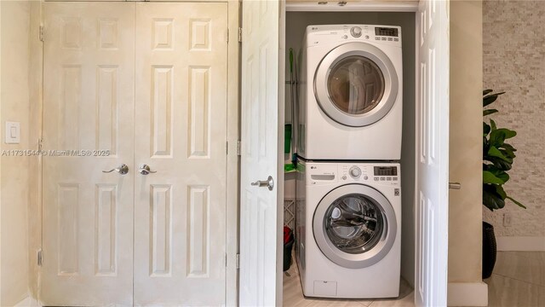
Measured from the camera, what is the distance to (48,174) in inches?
67.7

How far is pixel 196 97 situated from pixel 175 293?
135 centimetres

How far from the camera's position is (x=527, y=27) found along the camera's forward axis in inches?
93.7

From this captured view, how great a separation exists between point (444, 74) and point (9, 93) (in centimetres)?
247

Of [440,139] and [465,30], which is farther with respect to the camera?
[465,30]

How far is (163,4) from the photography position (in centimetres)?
172

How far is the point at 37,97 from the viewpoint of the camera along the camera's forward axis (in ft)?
5.62

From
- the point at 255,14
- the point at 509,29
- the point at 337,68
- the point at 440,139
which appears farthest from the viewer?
the point at 509,29

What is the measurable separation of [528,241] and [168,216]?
3.20 meters

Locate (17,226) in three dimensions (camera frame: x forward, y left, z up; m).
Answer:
(1.61, 1.64, -0.47)

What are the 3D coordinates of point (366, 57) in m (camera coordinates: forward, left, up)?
(1.70, -0.64, 0.65)

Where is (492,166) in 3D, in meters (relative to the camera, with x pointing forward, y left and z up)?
(1.80, -1.58, -0.09)

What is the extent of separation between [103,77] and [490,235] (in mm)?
3007

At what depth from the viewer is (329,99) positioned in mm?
1687

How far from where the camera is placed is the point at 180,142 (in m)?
1.73

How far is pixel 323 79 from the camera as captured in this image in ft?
5.49

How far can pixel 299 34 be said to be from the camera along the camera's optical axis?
2.48 meters

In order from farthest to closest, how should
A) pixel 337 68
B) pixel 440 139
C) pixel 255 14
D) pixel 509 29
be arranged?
pixel 509 29, pixel 337 68, pixel 255 14, pixel 440 139

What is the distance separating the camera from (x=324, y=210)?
1.66m

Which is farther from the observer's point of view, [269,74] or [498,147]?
[498,147]

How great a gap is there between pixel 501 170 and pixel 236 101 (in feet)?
6.36

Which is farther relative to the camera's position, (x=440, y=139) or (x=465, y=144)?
(x=465, y=144)

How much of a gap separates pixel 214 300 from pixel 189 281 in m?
0.21
